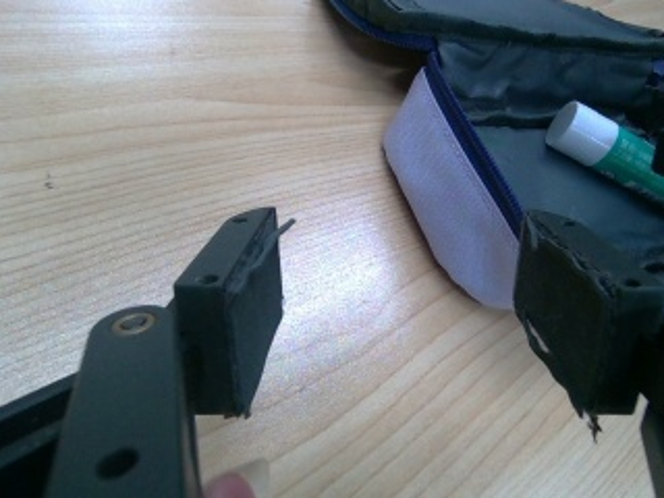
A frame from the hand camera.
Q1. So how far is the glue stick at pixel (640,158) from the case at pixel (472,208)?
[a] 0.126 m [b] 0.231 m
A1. a

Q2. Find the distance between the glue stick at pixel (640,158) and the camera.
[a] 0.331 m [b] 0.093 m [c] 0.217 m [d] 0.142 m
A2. c

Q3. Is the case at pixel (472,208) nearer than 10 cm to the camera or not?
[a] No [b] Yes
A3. a

